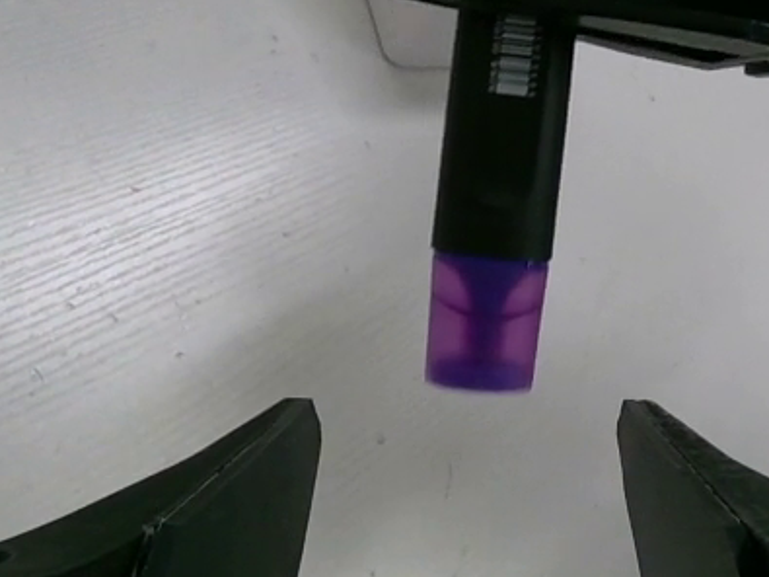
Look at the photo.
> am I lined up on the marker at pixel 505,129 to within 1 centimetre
nope
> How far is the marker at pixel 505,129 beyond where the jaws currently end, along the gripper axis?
Roughly 0.051 metres ahead of the tips.
